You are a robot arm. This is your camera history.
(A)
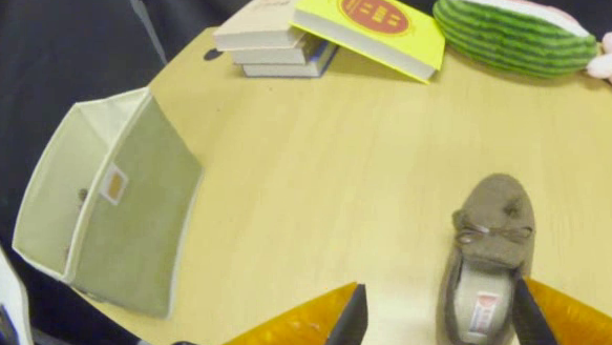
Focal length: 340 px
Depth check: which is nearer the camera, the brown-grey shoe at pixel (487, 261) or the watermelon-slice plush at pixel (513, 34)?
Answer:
The brown-grey shoe.
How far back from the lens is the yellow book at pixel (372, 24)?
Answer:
Approx. 52.3 centimetres.
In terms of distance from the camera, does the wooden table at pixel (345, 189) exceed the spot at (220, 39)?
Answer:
No.
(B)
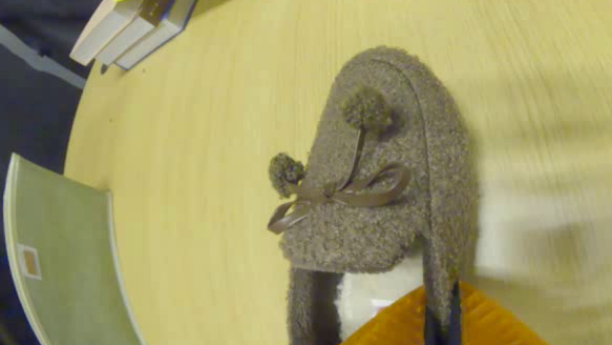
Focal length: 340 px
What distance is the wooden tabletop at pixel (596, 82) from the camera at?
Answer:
Approx. 15.5 centimetres.
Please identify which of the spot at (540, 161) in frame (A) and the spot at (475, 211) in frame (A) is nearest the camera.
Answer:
The spot at (475, 211) in frame (A).
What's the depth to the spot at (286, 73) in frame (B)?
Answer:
Approx. 31.2 centimetres.
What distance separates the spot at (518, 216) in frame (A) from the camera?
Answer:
Approx. 27.3 centimetres.
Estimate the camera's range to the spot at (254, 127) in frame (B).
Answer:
Approx. 31.3 centimetres.
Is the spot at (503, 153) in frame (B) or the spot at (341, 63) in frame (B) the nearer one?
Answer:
The spot at (503, 153) in frame (B).
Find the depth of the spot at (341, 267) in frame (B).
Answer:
Approx. 14.5 centimetres.
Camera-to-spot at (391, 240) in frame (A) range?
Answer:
Approx. 37.1 centimetres.
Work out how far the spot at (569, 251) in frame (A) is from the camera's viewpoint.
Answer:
Approx. 28.7 centimetres.
